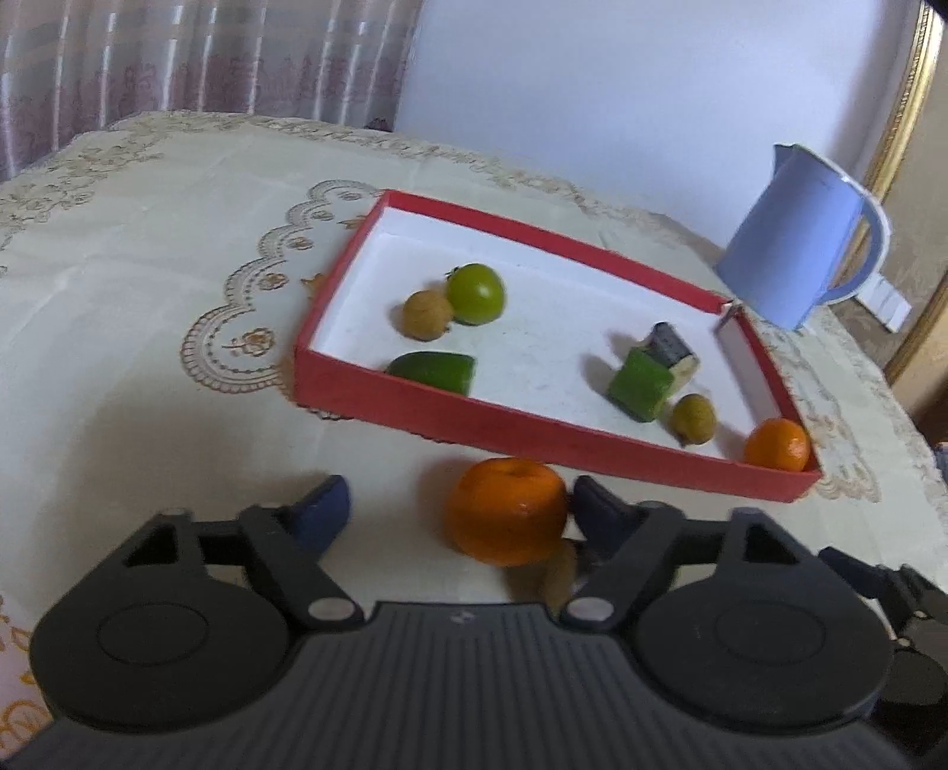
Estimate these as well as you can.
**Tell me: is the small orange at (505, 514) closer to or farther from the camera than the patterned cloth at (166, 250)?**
closer

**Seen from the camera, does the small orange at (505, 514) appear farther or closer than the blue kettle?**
closer

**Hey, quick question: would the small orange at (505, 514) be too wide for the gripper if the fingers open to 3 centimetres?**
yep

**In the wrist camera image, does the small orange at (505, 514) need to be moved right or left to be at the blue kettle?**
right

